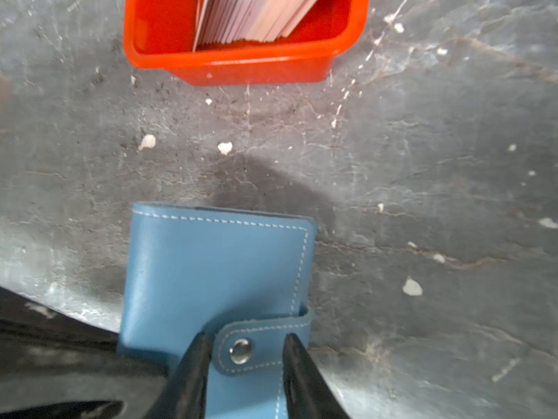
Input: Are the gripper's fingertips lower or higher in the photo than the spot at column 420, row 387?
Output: Higher.
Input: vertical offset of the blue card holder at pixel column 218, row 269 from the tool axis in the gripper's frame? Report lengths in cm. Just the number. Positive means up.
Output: 3.0
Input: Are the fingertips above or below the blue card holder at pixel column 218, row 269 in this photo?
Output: Below.
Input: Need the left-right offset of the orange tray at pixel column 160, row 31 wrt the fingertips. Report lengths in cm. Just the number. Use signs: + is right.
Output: -3.9
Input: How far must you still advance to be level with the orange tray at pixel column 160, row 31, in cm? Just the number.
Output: 7.5
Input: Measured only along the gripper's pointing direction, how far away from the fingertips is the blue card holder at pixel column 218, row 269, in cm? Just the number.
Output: 0.7
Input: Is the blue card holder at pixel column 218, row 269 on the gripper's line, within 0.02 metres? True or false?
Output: False.
